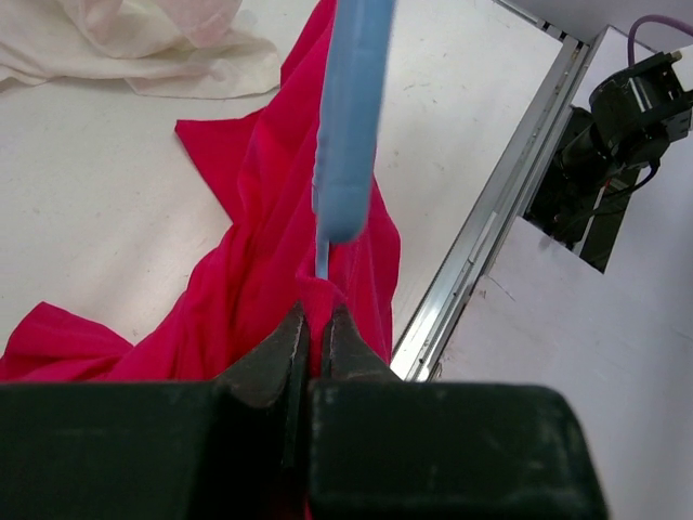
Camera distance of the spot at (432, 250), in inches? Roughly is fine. I'd say 18 inches.
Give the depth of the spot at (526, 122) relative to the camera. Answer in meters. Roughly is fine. It's about 0.55 meters away.
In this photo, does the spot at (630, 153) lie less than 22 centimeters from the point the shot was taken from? No.
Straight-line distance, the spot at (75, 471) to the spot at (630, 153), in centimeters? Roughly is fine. roughly 51 centimeters
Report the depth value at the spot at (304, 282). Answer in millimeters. Its depth is about 129 millimeters.
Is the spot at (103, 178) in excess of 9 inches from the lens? Yes.
